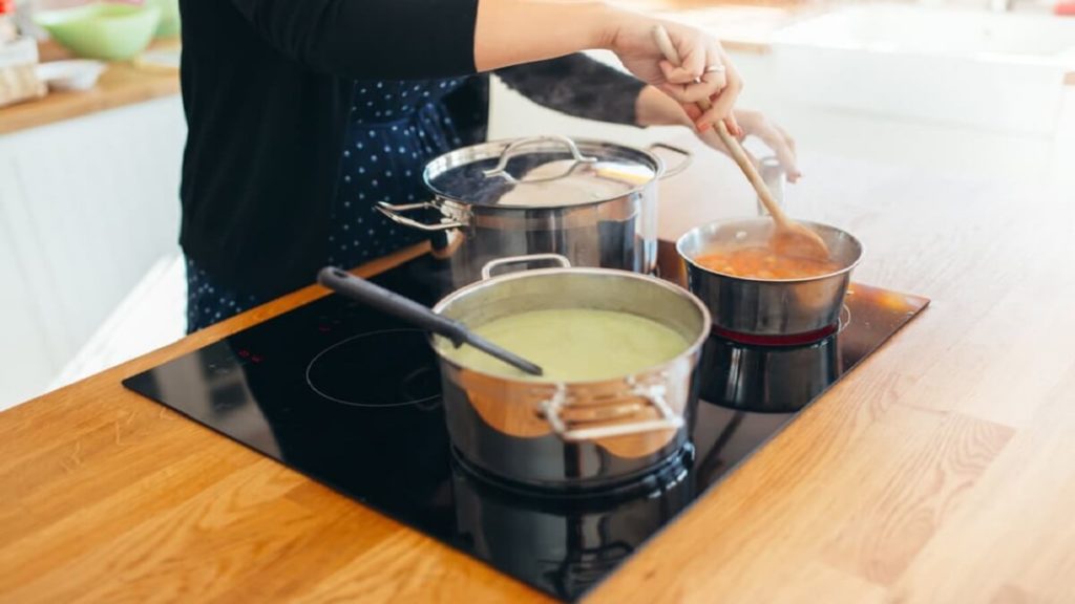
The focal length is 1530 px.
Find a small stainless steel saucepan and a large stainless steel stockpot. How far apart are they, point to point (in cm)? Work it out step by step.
Small stainless steel saucepan: at (768, 294), depth ≈ 147.0 cm
Large stainless steel stockpot: at (543, 203), depth ≈ 151.4 cm
Gap in the image plane ≈ 23.5 cm
Depth gap = 151.4 - 147.0 = 4.4 cm
Distance = √(gap in the image plane² + depth gap²) = √(23.5² + 4.4²) = 23.9 cm
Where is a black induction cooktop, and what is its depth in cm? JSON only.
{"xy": [403, 450], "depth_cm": 134.8}
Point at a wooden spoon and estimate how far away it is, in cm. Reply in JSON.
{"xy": [782, 224], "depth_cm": 158.6}
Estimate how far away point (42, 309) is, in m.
2.775
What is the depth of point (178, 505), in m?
1.284
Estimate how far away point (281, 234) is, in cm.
177.0
